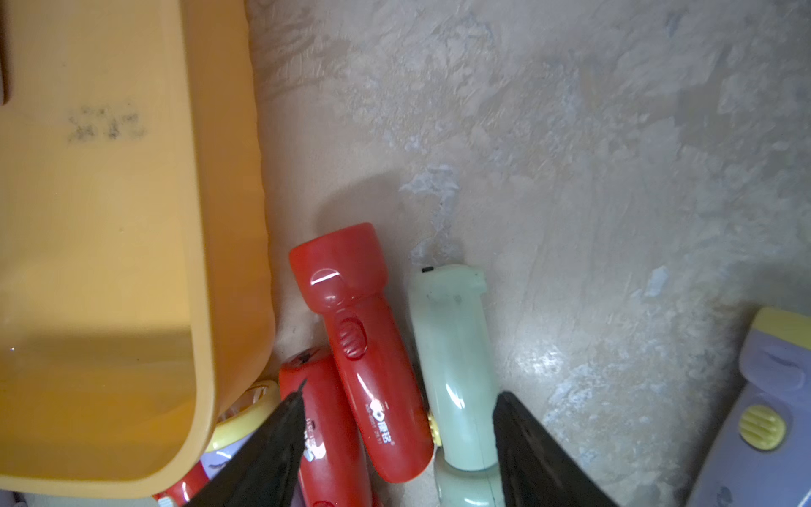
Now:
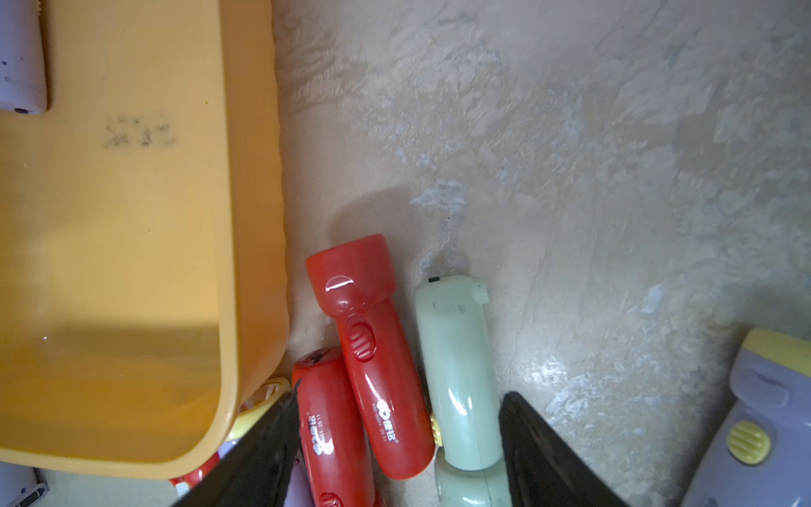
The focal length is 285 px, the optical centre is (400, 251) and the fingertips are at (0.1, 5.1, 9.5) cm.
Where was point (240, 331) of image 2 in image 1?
[215, 334]
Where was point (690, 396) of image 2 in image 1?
[697, 381]
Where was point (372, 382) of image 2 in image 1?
[365, 382]
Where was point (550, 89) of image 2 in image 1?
[545, 63]
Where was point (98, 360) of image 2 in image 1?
[72, 370]
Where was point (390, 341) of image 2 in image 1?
[382, 337]
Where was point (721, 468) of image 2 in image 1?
[733, 455]
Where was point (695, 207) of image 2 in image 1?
[699, 183]
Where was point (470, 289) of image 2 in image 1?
[466, 278]
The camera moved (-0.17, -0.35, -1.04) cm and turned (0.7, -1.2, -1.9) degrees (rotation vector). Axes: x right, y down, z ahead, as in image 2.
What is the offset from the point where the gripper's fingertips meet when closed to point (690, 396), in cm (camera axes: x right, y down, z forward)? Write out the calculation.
Same point in image 1: (697, 381)
Lens distortion: small
Corrected for the turn = (697, 381) rotated by (-0.7, 1.2, 1.9) degrees = (707, 398)
Parallax in x = 707 − 690 = 17 px
Pixels from centre = 707 − 400 = 307 px
Depth = (focal length × move right − pixels from centre × move ahead) / parallax = (285 × (-0.17) − 307 × (-1.04)) / 17 = (-48.45 − (-319.28)) / 17 = 270.83 / 17 = 15.9 cm
Right of the camera ≈ 16.3 cm
Down from the camera ≈ 7.6 cm
Offset = (right, down, depth) − fingertips = (16.3, 7.6, 15.9) − (0.1, 5.1, 9.5) = (16.2, 2.5, 6.4) cm
Would the fingertips close on that exact spot? no
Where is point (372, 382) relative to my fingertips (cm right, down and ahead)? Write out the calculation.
Same point in image 1: (365, 382)
Lens distortion: small
Corrected for the turn = (365, 382) rotated by (-0.7, 1.2, 1.9) degrees = (366, 385)
Parallax in x = 366 − 372 = -6 px, too small to triangulate
Depth ≈ 14.8 cm
Right of the camera ≈ -1.4 cm
Down from the camera ≈ 6.4 cm
Offset = (right, down, depth) − fingertips = (-1.4, 6.4, 14.8) − (0.1, 5.1, 9.5) = (-1.5, 1.3, 5.3) cm
Would the fingertips close on that exact spot? no
